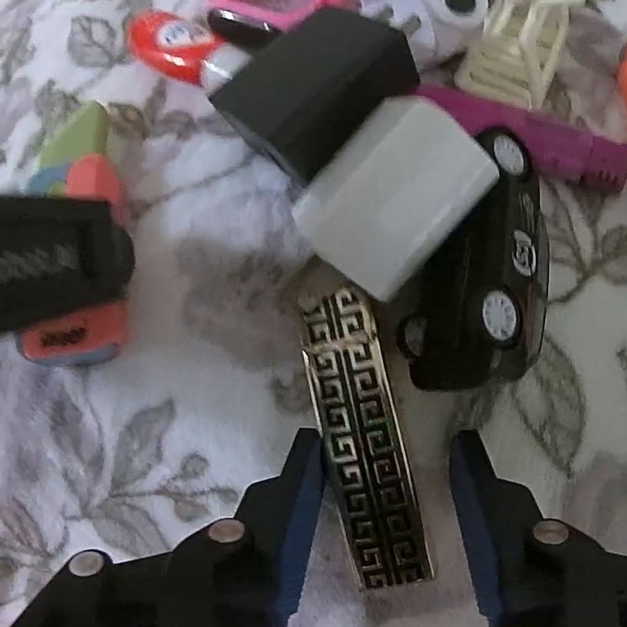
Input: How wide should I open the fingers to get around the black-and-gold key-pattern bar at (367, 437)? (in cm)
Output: 1.9 cm wide.
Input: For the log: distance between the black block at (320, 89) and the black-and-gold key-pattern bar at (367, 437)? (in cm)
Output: It's about 9.1 cm.
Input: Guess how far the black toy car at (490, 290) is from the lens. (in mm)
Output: Around 99 mm.
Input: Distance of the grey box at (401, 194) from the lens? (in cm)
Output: It's about 10.1 cm away.
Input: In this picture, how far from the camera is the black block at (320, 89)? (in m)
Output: I'd estimate 0.117 m.
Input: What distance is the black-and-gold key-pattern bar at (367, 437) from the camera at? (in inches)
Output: It's roughly 4.4 in from the lens.
